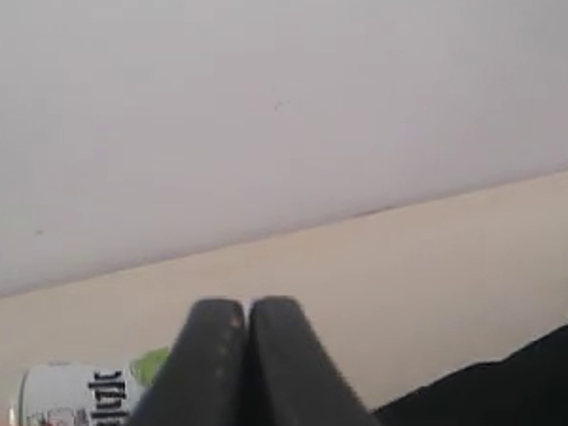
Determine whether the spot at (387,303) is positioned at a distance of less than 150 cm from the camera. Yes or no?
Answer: yes
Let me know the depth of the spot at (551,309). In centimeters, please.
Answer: I'd say 56.6 cm.
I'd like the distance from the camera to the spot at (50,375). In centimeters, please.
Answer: That's 45.7 cm.
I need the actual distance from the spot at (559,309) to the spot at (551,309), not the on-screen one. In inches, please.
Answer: My estimate is 0.2 in.
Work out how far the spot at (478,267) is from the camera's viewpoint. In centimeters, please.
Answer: Looks like 62.4 cm.
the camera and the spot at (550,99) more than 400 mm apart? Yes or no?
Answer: yes
